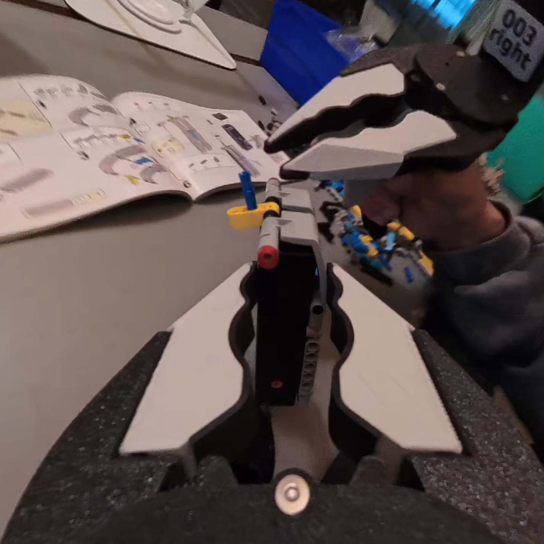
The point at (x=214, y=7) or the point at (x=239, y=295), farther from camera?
point at (x=214, y=7)
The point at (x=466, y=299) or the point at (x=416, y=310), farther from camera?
point at (x=416, y=310)
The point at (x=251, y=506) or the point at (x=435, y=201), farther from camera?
point at (x=435, y=201)
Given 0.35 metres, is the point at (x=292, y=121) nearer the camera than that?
Yes
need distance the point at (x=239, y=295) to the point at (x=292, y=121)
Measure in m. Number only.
0.104
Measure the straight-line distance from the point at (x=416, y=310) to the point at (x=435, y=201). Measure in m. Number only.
0.165
